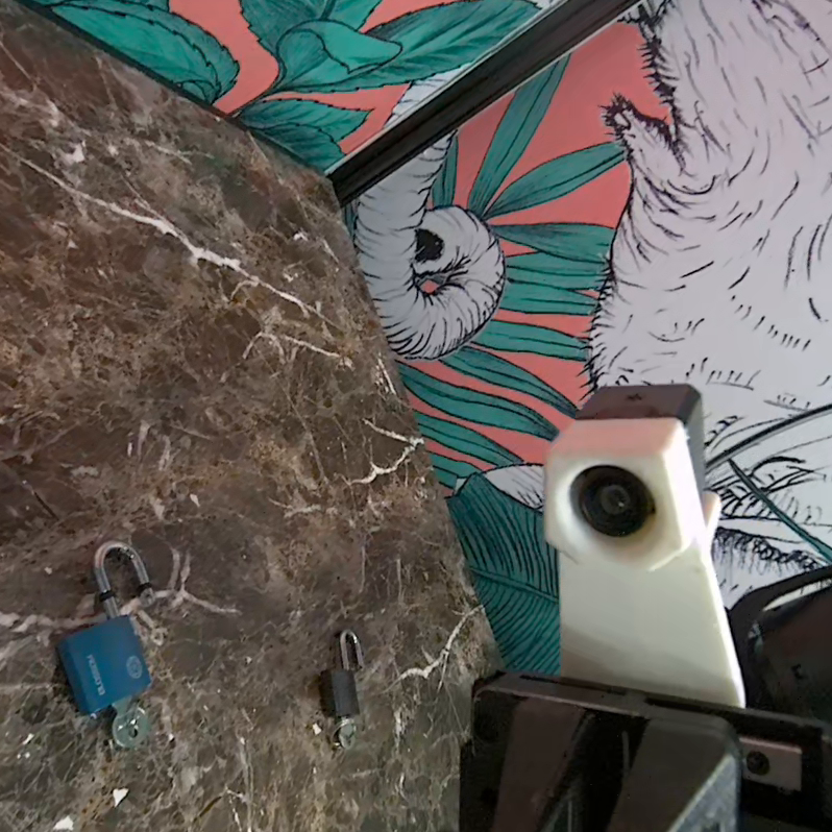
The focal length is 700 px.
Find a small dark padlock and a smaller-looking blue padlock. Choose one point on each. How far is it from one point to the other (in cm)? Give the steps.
Small dark padlock: pixel (340, 683), depth ≈ 47.5 cm
Smaller-looking blue padlock: pixel (103, 661), depth ≈ 32.4 cm
Offset across the image ≈ 10.7 cm
Depth offset = 47.5 - 32.4 = 15.1 cm
Distance = √(offset across the image² + depth offset²) = √(10.7² + 15.1²) = 18.5 cm
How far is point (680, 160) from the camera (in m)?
0.70
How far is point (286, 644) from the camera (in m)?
0.46
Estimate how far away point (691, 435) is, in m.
0.17
